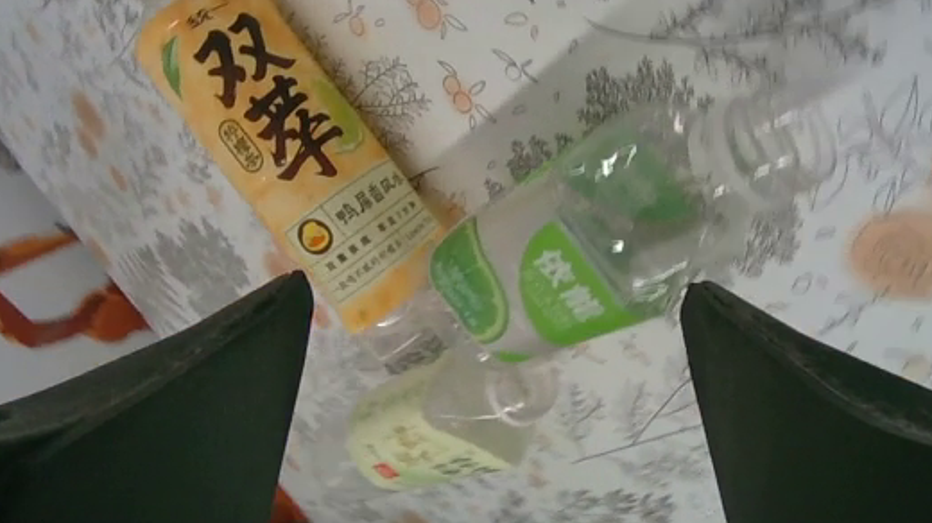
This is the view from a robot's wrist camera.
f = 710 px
Taking x as the pixel column, increasing rightward, which object would argmin over x return: the green label located at (569, 298) or the yellow-orange bottle located at (278, 158)? -> the yellow-orange bottle
To increase the gap between the green label located at (569, 298) and the yellow-orange bottle located at (278, 158) by moving only the green label located at (569, 298), do I sweep it left or right in the image? -> right
By the rule that equal-sized things look smaller with distance, which of two equal-sized objects at these positions would seem largest, the green label located at (569, 298) or the pale-labelled bottle located at (436, 420)? -> the green label
